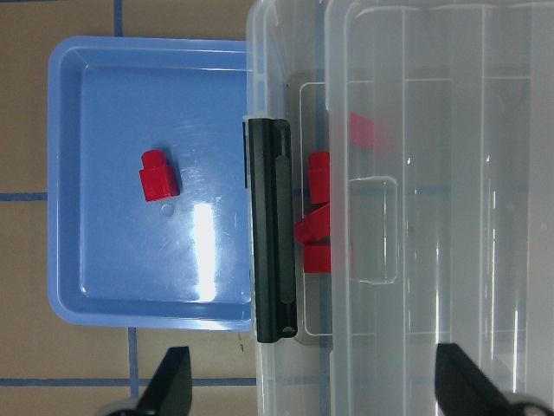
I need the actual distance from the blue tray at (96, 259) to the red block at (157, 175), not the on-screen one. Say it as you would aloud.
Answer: Five inches.
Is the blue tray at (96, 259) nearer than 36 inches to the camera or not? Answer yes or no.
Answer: Yes.
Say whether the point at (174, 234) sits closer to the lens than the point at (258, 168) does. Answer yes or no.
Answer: No.
